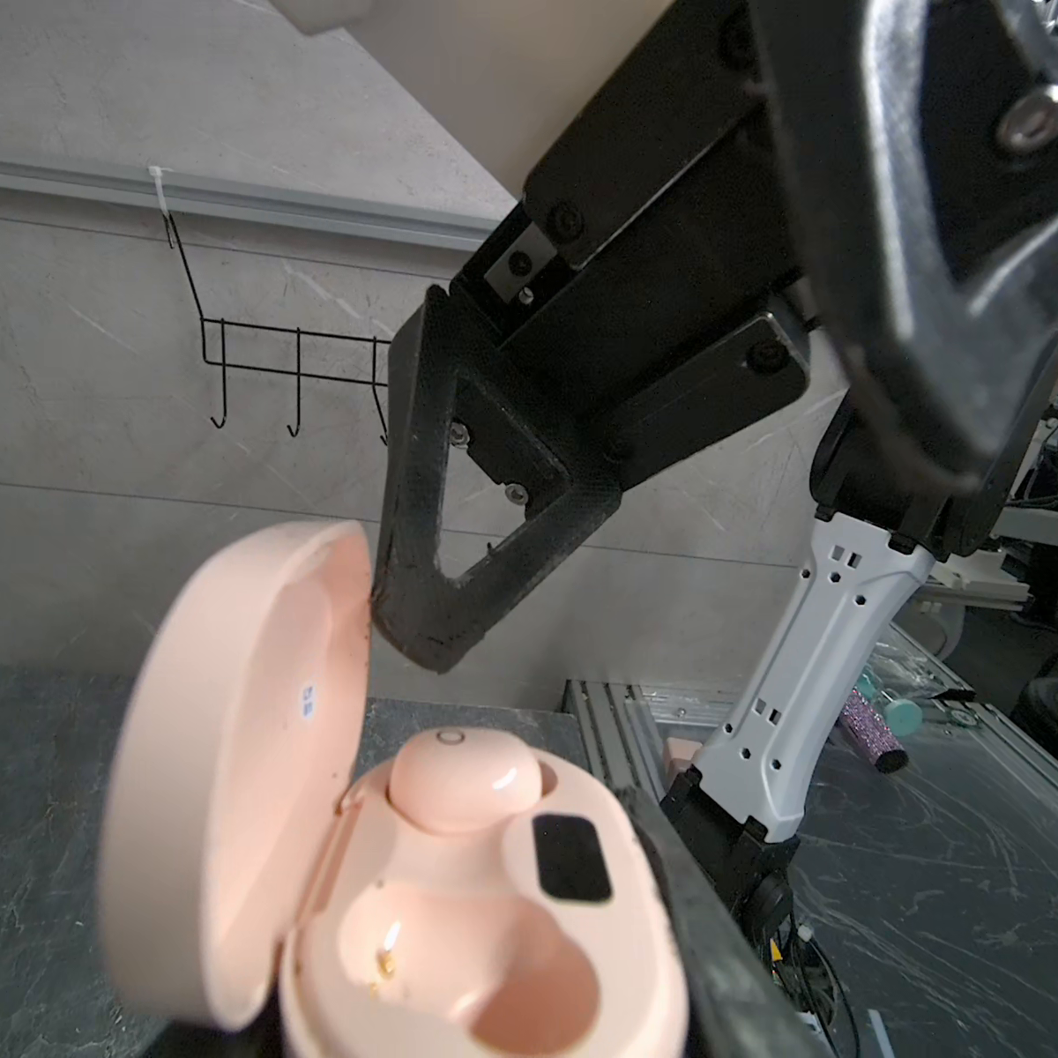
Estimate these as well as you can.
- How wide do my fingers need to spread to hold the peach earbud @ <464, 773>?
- Approximately 0.6 inches
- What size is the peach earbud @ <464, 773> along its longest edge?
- Approximately 0.8 inches
